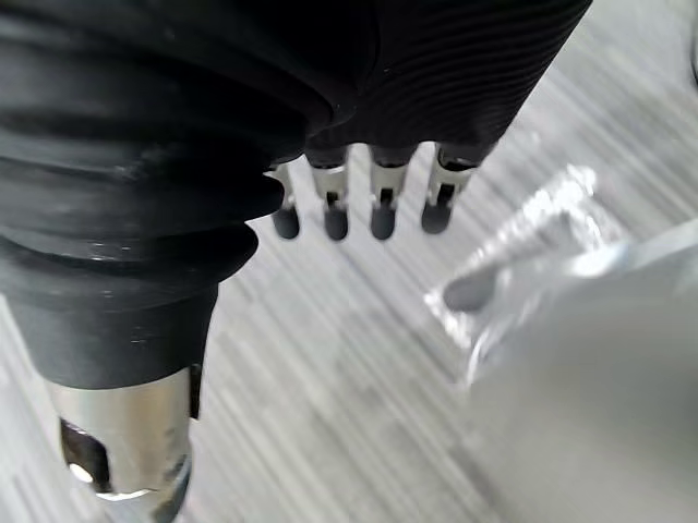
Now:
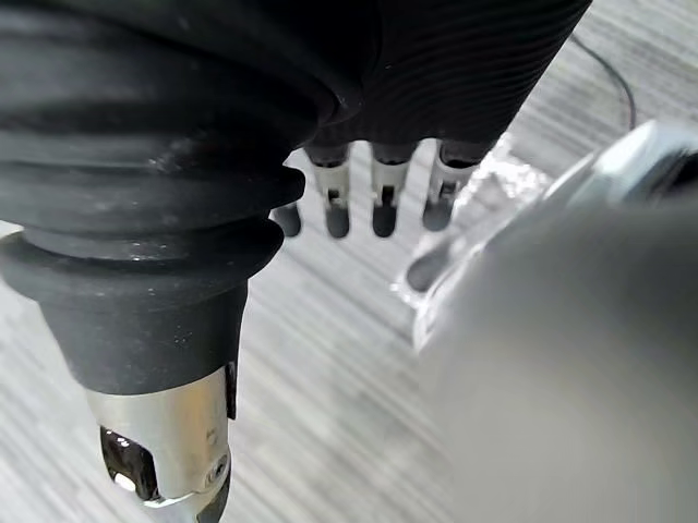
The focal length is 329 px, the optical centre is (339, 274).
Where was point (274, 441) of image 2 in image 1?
[280, 408]
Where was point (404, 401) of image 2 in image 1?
[409, 406]
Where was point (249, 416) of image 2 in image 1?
[263, 379]
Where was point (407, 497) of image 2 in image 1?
[391, 491]
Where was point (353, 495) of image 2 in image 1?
[342, 475]
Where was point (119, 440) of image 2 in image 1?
on the gripper
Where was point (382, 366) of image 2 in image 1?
[396, 368]
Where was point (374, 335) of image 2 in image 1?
[396, 337]
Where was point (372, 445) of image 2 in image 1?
[369, 436]
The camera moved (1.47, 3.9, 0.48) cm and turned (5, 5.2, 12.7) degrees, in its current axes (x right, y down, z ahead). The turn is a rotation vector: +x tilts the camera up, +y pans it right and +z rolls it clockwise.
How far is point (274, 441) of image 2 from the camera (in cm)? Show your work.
Same point in image 1: (280, 408)
Lens distortion: small
Corrected for the turn = (280, 408) rotated by (-5, -5.2, -12.7) degrees = (282, 459)
Shift in y = 459 - 441 = 18 px
Pixels from centre = 459 - 274 = 185 px
Depth = (focal length * move down - pixels from centre * move ahead) / shift = (329 * 3.9 - 185 * 0.48) / 18 = (1283.1 - 88.8) / 18 = 1194.3 / 18 = 66.3 cm
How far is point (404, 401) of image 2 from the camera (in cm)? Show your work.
Same point in image 1: (409, 406)
Lens distortion: small
Corrected for the turn = (409, 406) rotated by (-5, -5.2, -12.7) degrees = (411, 421)
Shift in y = 421 - 401 = 20 px
Pixels from centre = 421 - 274 = 147 px
Depth = (focal length * move down - pixels from centre * move ahead) / shift = (329 * 3.9 - 147 * 0.48) / 20 = (1283.1 - 70.56) / 20 = 1212.54 / 20 = 60.6 cm
